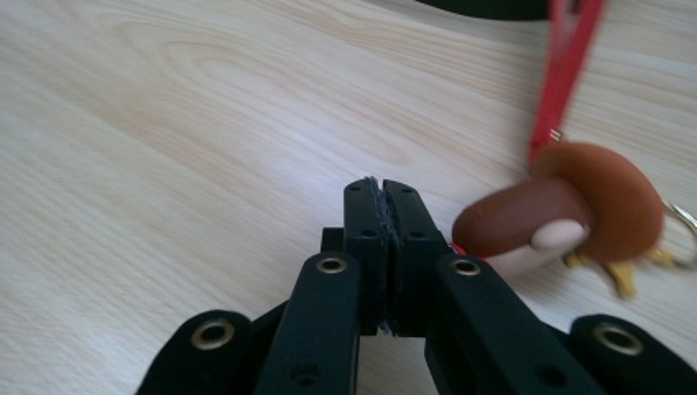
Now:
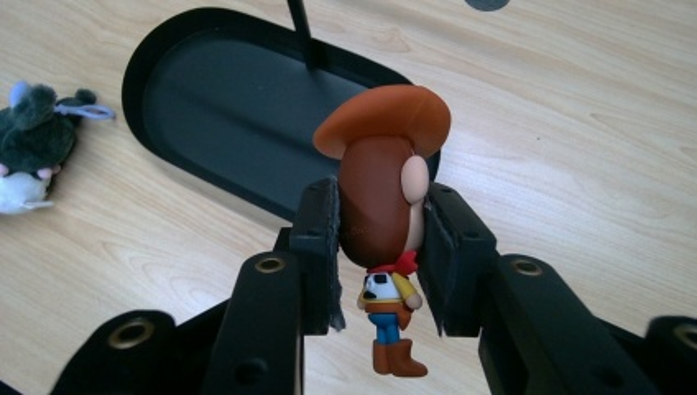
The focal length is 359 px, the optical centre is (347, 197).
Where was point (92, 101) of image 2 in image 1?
out of view
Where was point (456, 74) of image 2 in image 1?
out of view
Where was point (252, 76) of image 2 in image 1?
out of view
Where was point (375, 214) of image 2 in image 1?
moved
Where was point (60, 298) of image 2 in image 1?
out of view
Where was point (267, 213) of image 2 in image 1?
out of view
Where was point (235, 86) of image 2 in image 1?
out of view
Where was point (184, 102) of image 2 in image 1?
out of view
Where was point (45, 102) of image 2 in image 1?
out of view
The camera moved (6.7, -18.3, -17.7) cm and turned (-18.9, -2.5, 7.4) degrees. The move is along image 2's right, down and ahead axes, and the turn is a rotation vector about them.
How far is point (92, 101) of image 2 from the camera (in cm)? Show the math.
Same point in image 1: out of view, so can't triangulate
Depth ≈ 35.3 cm
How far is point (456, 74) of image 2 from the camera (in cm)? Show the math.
Same point in image 1: out of view, so can't triangulate
Depth ≈ 33.1 cm
